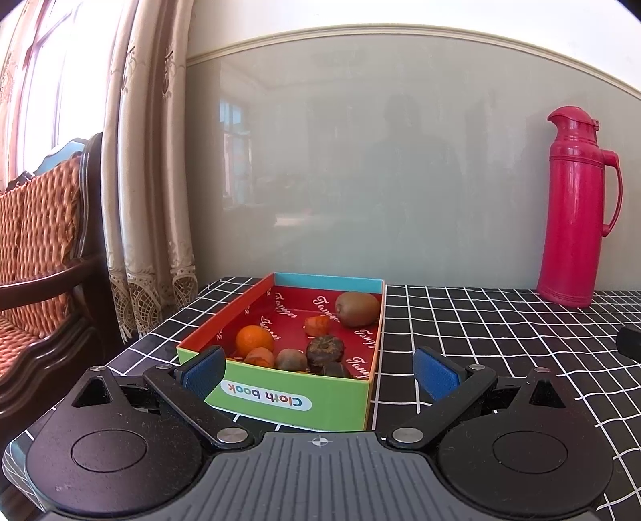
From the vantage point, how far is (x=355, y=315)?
0.383m

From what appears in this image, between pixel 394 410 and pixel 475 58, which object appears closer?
pixel 394 410

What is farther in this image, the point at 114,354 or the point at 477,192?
the point at 114,354

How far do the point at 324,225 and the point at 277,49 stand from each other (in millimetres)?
423

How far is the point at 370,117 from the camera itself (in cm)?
53.3

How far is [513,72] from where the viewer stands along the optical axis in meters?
0.425

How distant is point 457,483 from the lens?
0.042m

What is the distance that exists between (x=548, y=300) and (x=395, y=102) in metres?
0.496

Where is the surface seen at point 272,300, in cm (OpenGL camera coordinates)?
(-7.3, -3.6, -45.3)

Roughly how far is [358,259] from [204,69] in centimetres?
59.7

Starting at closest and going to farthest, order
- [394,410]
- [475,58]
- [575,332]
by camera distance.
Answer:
[394,410]
[575,332]
[475,58]

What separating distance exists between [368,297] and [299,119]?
0.408 metres

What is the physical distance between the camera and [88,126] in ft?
2.342

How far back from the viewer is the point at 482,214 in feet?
1.766

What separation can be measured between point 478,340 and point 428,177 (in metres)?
0.338

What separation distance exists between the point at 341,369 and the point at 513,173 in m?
0.547

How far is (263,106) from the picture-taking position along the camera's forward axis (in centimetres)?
56.9

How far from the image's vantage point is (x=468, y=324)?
0.401m

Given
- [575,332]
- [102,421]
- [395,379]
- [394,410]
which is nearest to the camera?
[102,421]

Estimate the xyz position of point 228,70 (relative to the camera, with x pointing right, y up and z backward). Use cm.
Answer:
(-21.5, 48.1, -55.4)

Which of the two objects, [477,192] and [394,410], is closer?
[394,410]

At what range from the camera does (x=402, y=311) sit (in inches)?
18.00

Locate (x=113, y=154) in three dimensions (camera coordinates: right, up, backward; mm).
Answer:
(-440, 261, -485)
